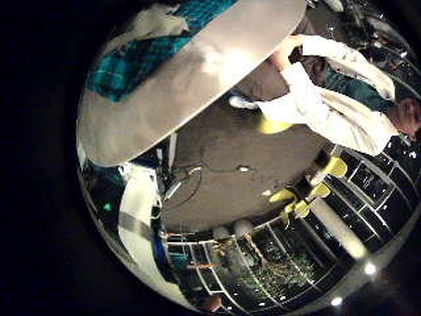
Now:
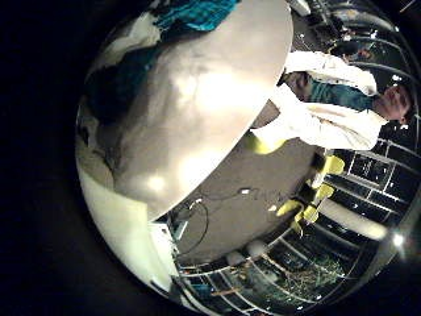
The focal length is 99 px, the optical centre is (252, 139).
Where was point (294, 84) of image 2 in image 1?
[310, 68]
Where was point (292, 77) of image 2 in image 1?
[310, 60]
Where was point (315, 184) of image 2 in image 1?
[313, 181]
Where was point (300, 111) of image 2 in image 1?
[311, 94]
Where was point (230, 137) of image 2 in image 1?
[222, 83]
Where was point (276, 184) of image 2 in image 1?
[276, 171]
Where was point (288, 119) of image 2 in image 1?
[297, 99]
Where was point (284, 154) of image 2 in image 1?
[290, 142]
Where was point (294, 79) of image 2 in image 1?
[310, 63]
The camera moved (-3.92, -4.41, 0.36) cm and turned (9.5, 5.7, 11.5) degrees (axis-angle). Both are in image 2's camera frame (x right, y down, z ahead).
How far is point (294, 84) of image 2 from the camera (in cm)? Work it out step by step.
Same point in image 1: (310, 68)
Lens distortion: too large to triangulate
Depth by eye: about 43.3 cm
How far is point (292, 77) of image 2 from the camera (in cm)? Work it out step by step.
Same point in image 1: (310, 60)
Lens distortion: too large to triangulate
Depth by eye: about 42.6 cm
